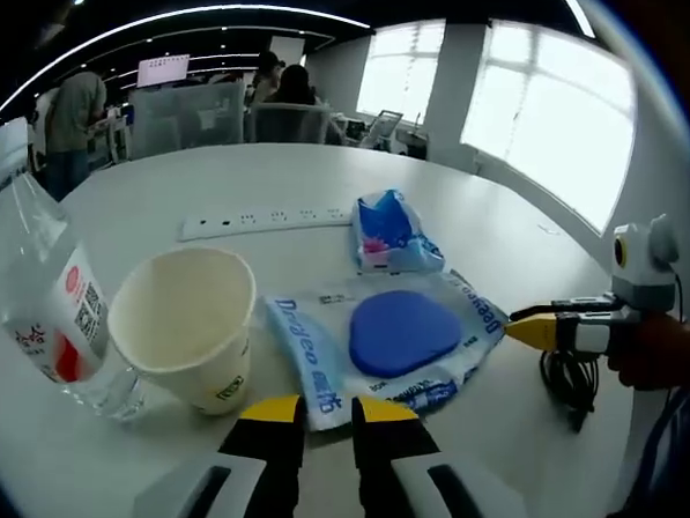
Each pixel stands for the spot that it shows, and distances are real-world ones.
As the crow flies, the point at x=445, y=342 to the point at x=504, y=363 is 3.1 inches.
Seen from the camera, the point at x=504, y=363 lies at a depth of 7.3 inches.
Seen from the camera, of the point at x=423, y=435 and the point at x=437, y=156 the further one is the point at x=437, y=156.
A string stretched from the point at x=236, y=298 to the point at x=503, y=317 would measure 9.5 inches.
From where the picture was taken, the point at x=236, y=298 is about 4.6 inches away.
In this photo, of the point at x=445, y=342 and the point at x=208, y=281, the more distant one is the point at x=445, y=342.
